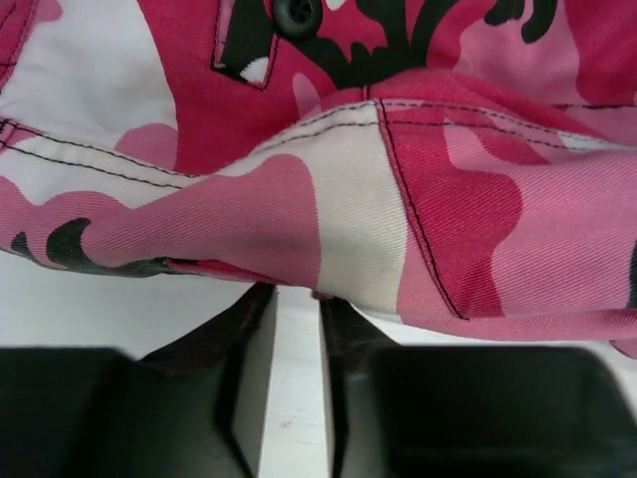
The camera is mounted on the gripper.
In the depth comparison of pixel column 529, row 227 and pixel column 600, row 129, the closer one is pixel column 529, row 227.
Seen from the camera, pixel column 283, row 243 lies at a depth of 0.101 m.
Pixel column 27, row 38 sits 0.135 m from the camera.
Measured in 3D, the distance from pixel column 600, row 129 to pixel column 27, row 38 is 0.213 m.
Of pixel column 312, row 22 and pixel column 478, row 269, the camera is farther from pixel column 312, row 22.
Measured point to point, pixel column 283, row 243 and pixel column 529, row 227 are 0.059 m apart.
A straight line from pixel column 478, row 269 to pixel column 374, row 53 would be 0.092 m long.
Pixel column 374, row 53 appears at a camera distance of 0.143 m.
